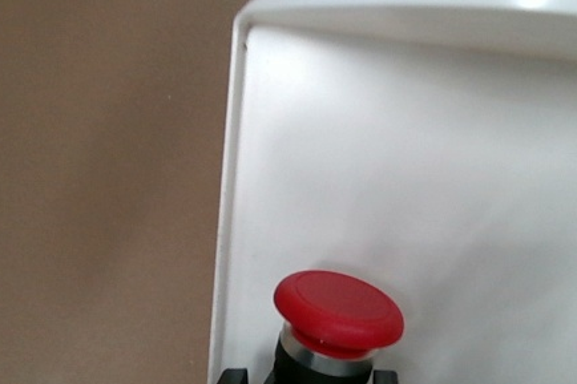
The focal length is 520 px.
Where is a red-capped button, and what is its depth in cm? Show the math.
Pixel: (341, 318)
Edges: (274, 294), (398, 335)
Span in pixels = sqrt((398 - 274)^2 + (335 - 294)^2) = 131 px
Physical span: about 3.8 cm
Depth = focal length * physical span / span in pixels = 520 * 3.8 / 131 = 15.1 cm
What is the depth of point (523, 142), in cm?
16.6
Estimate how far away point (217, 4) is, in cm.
30.3
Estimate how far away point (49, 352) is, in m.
0.35
